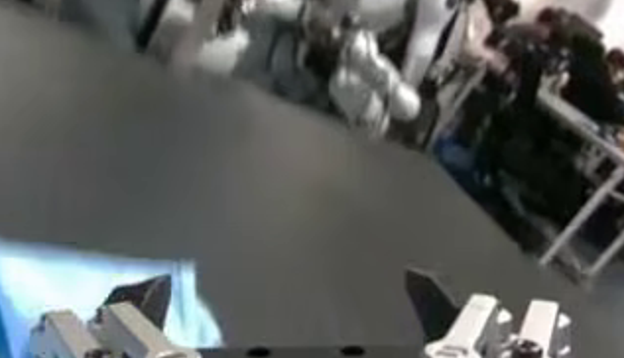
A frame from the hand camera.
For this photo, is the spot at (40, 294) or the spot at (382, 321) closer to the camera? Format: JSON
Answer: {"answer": "spot at (40, 294)"}
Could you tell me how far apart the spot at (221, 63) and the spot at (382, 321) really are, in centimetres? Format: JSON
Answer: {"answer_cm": 270.5}
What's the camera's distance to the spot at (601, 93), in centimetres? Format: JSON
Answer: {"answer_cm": 375.8}
